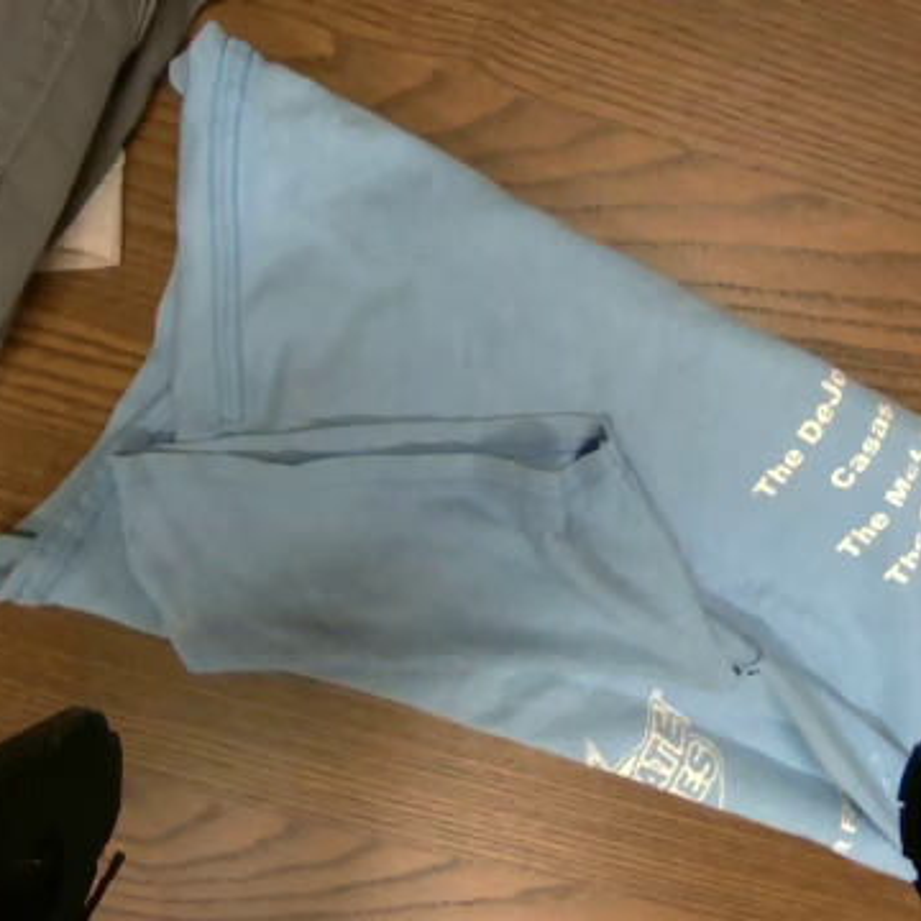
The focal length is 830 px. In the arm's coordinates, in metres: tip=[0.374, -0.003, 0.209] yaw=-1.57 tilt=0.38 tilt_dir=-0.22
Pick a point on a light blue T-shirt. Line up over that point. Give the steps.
Light blue T-shirt: pixel (472, 487)
Going straight down, the gripper lands at: (465, 506)
Gap right in the image ≈ 0.002 m
Gap up in the image ≈ 0.007 m
Image right, in the arm's axes = (cos(yaw), sin(yaw)) = (cos(-1.57), sin(-1.57)) = (0.001, -1.000)
Image up, in the arm's axes = (-sin(yaw), cos(yaw)) = (1.000, 0.001)
Move = gap right * image right + gap up * image up = 0.002 * (0.001, -1.000) + 0.007 * (1.000, 0.001) = (0.007, -0.002) m
Target = tip + move = (0.374, -0.003) + (0.007, -0.002) = (0.381, -0.005) m
Distance to move = sqrt(0.007^2 + (-0.002)^2) = 0.007 m
Lined up to begin with (within 0.02 m)? 0.007 < 0.02, so yes
